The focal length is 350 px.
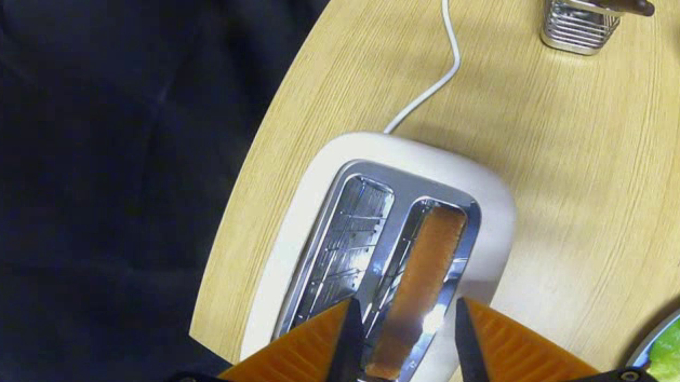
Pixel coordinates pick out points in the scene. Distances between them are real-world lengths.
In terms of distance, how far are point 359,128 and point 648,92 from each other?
1.136ft

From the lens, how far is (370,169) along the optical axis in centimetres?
20.8

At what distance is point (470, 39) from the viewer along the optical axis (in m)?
0.363

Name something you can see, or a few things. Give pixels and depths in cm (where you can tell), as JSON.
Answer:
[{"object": "white cord", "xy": [456, 62]}, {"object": "white toaster", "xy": [379, 266], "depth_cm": 20.0}, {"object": "wire basket", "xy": [583, 13]}, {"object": "wooden table", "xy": [606, 180], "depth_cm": 28.7}]

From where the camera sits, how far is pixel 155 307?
0.623 meters

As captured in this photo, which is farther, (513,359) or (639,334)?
(639,334)

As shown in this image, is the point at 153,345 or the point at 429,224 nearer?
the point at 429,224

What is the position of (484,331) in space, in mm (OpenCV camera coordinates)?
(51, 62, 115)

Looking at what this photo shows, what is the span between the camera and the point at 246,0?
0.667 meters

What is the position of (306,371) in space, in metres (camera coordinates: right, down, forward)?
(-0.014, 0.066, 0.100)

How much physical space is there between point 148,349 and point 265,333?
0.589 meters

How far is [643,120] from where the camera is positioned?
273 millimetres

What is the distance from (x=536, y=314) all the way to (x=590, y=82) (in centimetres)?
29.8

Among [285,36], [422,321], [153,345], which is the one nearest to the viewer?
[422,321]

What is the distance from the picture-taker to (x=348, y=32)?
428mm

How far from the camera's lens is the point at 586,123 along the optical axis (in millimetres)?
302

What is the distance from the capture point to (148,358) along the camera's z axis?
592 mm

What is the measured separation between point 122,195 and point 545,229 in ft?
2.100
